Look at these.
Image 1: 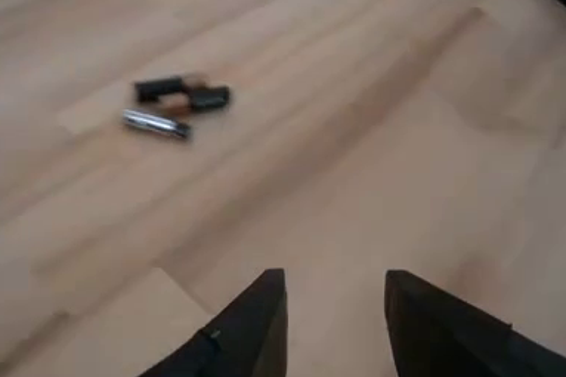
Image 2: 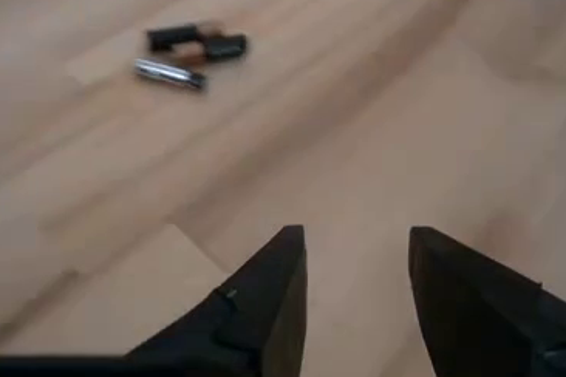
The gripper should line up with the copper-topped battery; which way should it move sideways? Left
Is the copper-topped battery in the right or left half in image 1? Left
